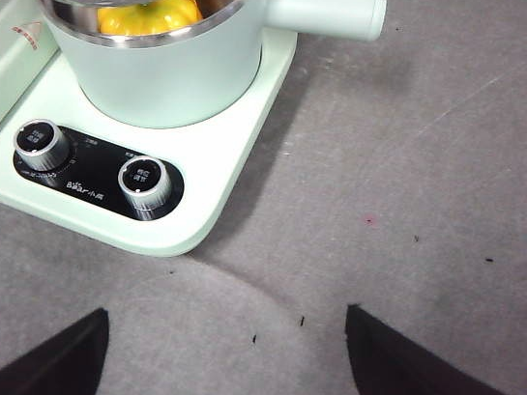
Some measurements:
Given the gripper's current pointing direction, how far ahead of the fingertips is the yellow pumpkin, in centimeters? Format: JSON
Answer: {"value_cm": 24.7}
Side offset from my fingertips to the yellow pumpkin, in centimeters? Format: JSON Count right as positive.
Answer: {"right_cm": -3.6}
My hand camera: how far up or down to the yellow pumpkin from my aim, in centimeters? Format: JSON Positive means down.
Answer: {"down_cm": -9.7}
